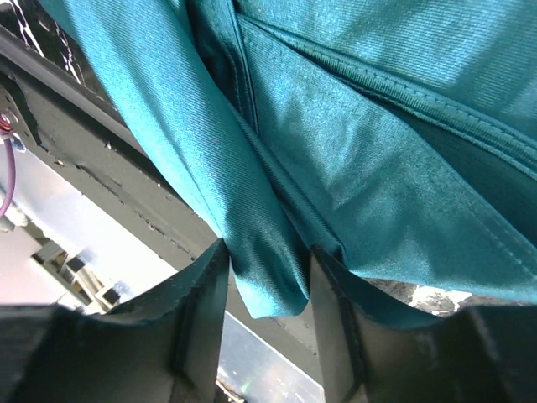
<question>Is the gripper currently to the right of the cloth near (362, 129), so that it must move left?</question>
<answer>No.</answer>
